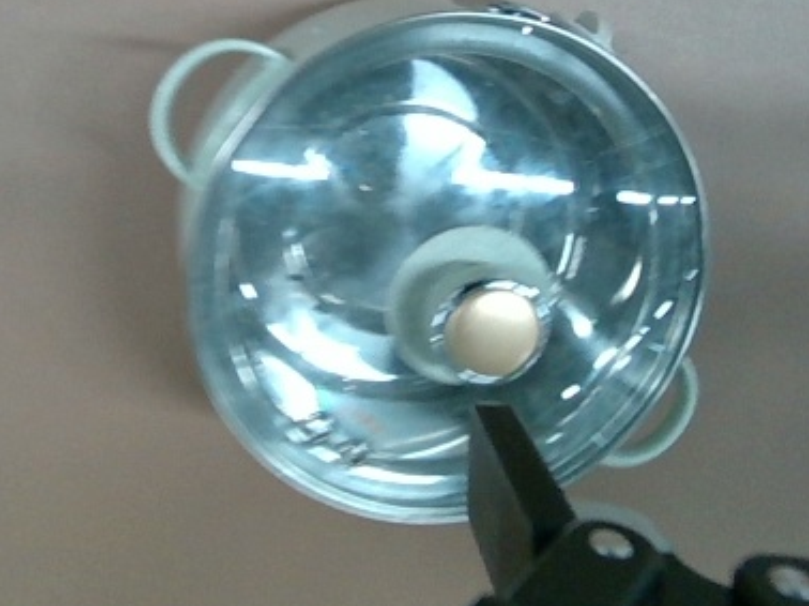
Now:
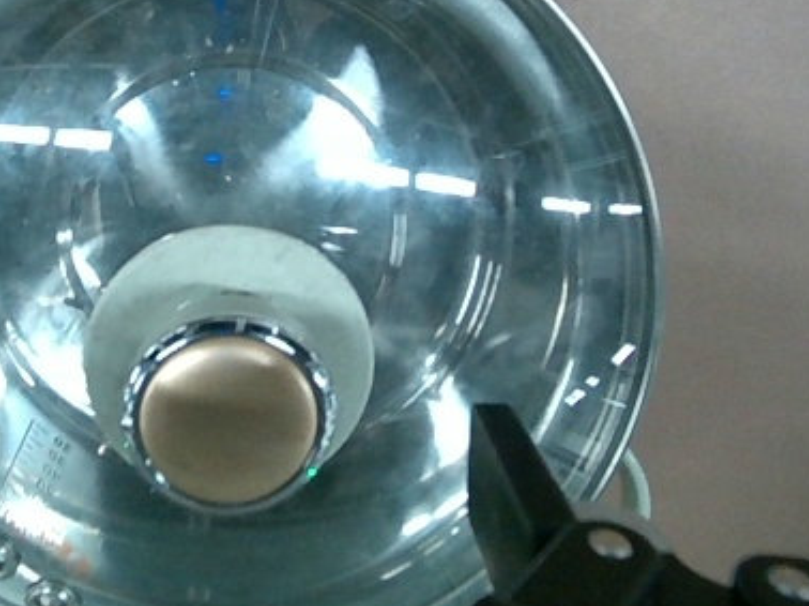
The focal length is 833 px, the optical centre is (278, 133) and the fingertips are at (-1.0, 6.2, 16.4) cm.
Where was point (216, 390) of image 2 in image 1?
[492, 318]
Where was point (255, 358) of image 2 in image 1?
[510, 300]
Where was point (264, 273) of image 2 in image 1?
[493, 252]
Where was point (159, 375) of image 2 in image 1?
[457, 312]
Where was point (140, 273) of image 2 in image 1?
[424, 256]
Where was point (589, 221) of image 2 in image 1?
[654, 205]
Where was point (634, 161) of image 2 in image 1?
[686, 168]
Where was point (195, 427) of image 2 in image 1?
[482, 338]
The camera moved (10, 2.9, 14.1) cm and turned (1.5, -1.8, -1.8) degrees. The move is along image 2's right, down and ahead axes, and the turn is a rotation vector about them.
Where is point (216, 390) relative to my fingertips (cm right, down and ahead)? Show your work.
In image 1: (492, 318)
Lens distortion: small
With the camera's turn undone = (492, 318) rotated by (-1.5, 1.8, 1.8) degrees = (515, 350)
Shift in x = 515 - 216 = 299 px
Pixels from centre = 515 - 278 = 237 px
Depth = (focal length * move right - pixels from centre * move ahead) / shift = (833 * 10 - 237 * 14.1) / 299 = (8330 - 3341.7) / 299 = 4988.3 / 299 = 16.7 cm
Right of the camera = (x - centre x) * depth / focal length = (216 - 278) * 16.7 / 833 = -1.2 cm
Down from the camera = (y - centre y) * depth / focal length = (390 - 133) * 16.7 / 833 = 5.2 cm
Offset = (right, down, depth) - fingertips = (-1.2, 5.2, 16.7) - (-1.0, 6.2, 16.4) = (-0.2, -1.0, 0.3) cm
Is that point where the fingertips would close? maybe
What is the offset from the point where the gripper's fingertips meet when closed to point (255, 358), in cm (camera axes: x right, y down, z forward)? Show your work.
In image 1: (510, 300)
Lens distortion: small
With the camera's turn undone = (510, 300) rotated by (-1.5, 1.8, 1.8) degrees = (534, 332)
Shift in x = 534 - 255 = 279 px
Pixels from centre = 534 - 278 = 256 px
Depth = (focal length * move right - pixels from centre * move ahead) / shift = (833 * 10 - 256 * 14.1) / 279 = (8330 - 3609.6) / 279 = 4720.4 / 279 = 16.9 cm
Right of the camera = (x - centre x) * depth / focal length = (255 - 278) * 16.9 / 833 = -0.5 cm
Down from the camera = (y - centre y) * depth / focal length = (358 - 133) * 16.9 / 833 = 4.6 cm
Offset = (right, down, depth) - fingertips = (-0.5, 4.6, 16.9) - (-1.0, 6.2, 16.4) = (0.5, -1.6, 0.5) cm
Is that point where the fingertips would close? maybe
